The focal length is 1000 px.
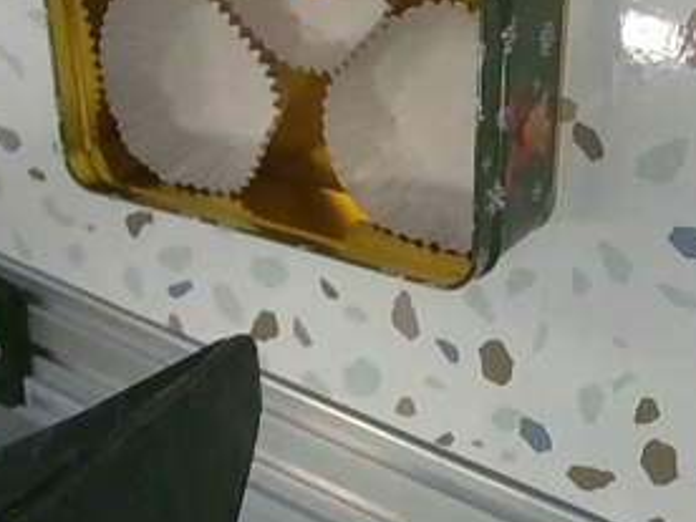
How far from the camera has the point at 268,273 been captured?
16.62 inches

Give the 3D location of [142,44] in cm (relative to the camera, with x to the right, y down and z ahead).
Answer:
(-7.1, -7.7, 36.9)

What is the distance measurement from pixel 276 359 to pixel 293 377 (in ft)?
0.04

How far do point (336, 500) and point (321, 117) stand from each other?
185 millimetres

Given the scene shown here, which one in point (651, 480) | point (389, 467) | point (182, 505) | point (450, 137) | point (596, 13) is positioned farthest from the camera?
point (389, 467)

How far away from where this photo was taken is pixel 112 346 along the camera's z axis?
49.9cm

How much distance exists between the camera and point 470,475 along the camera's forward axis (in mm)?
398

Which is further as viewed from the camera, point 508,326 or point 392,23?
point 508,326

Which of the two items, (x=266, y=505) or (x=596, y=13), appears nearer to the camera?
(x=596, y=13)

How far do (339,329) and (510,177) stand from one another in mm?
138

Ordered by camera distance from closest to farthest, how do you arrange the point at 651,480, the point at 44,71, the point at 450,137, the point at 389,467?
1. the point at 450,137
2. the point at 651,480
3. the point at 389,467
4. the point at 44,71

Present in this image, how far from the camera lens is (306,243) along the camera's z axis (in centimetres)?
33.3

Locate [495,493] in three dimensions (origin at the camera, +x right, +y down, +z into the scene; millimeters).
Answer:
(59, 93, 394)

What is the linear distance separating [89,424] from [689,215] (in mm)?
235

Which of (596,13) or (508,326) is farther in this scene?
(508,326)

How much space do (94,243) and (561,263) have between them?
0.23m

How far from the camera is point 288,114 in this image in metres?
0.35

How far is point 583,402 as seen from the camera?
0.35 meters

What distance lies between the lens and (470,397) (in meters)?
0.38

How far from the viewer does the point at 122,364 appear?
1.641 feet

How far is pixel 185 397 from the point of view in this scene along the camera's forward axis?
0.411ft

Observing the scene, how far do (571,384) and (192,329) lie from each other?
0.18 meters

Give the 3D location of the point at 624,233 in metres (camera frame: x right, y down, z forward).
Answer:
(0.091, -0.009, 0.319)
